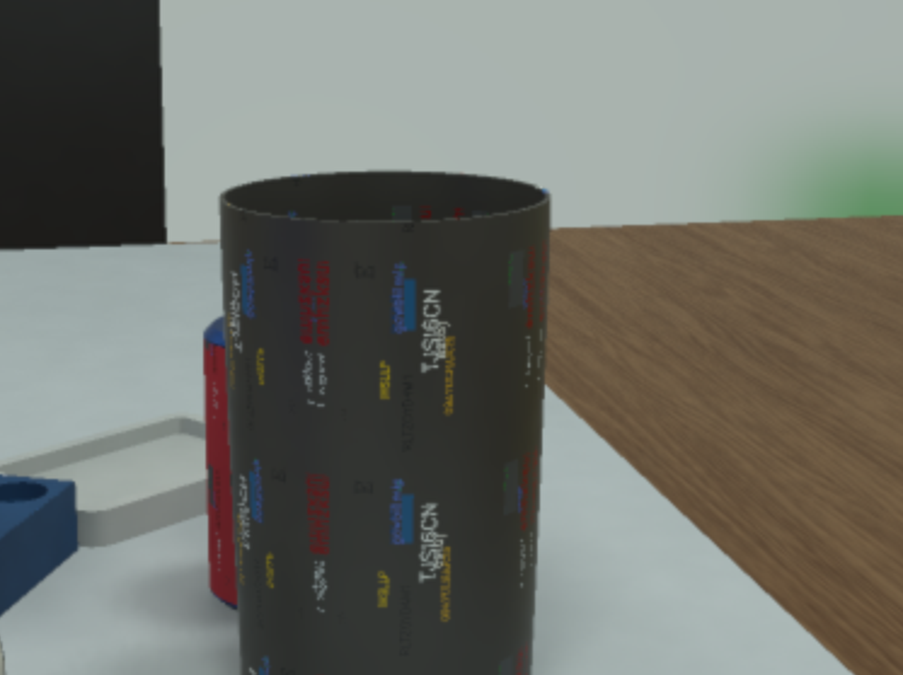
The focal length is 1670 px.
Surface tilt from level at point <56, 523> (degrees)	90
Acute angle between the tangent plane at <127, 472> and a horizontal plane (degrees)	0
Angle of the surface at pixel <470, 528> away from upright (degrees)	1
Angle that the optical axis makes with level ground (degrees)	14
